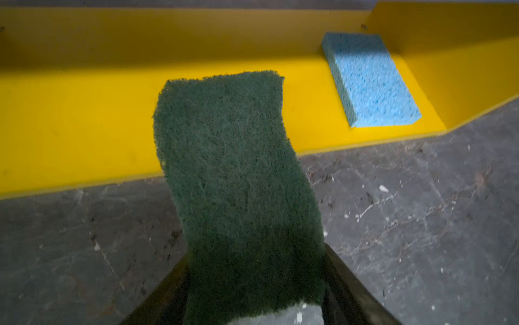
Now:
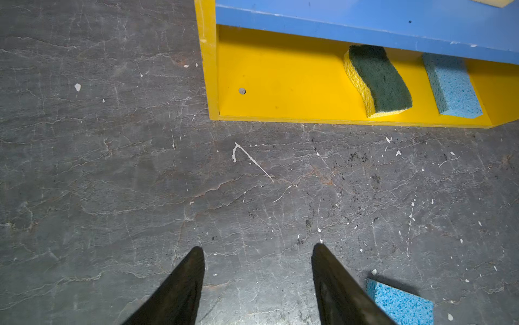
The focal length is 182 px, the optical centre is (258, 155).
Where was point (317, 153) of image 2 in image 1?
[96, 245]
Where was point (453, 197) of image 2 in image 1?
[389, 278]
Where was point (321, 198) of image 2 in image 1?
out of view
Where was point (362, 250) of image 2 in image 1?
out of view
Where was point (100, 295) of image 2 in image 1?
out of view
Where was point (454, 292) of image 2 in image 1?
out of view
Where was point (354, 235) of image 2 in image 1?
out of view
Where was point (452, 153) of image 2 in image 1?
[382, 188]
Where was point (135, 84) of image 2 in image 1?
out of view
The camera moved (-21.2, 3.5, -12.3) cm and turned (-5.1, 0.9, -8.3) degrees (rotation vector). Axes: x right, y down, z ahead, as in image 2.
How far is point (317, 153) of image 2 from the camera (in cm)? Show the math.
In image 1: (96, 245)
Lens distortion: small, but non-square pixels can throw off triangulation
Depth ≈ 25.9 cm
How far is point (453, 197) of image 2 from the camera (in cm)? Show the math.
In image 1: (389, 278)
Lens distortion: small, but non-square pixels can throw off triangulation
Depth ≈ 28.1 cm
